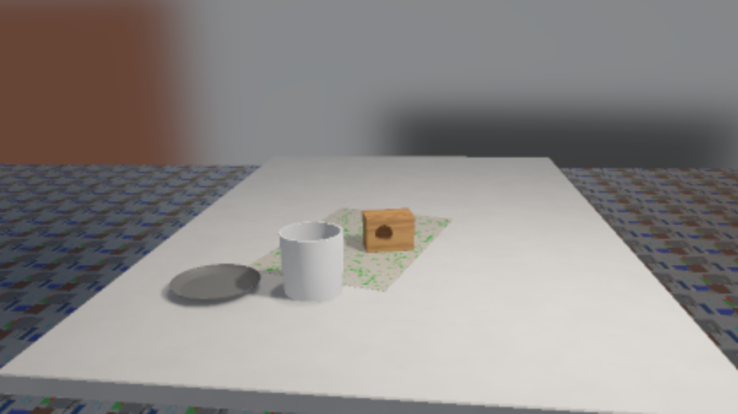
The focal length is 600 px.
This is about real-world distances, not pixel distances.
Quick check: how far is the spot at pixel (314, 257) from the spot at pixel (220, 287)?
~17.5 cm
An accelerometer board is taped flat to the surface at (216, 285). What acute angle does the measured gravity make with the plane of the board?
~89 degrees
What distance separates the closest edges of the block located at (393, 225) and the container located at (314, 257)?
~13.6 cm
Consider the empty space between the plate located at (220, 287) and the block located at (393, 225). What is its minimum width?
~21.3 cm
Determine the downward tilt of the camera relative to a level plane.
~16 degrees
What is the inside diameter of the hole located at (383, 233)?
~3.2 cm
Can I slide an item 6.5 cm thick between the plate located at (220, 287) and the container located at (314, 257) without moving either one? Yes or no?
no
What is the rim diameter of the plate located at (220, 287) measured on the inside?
~13.9 cm
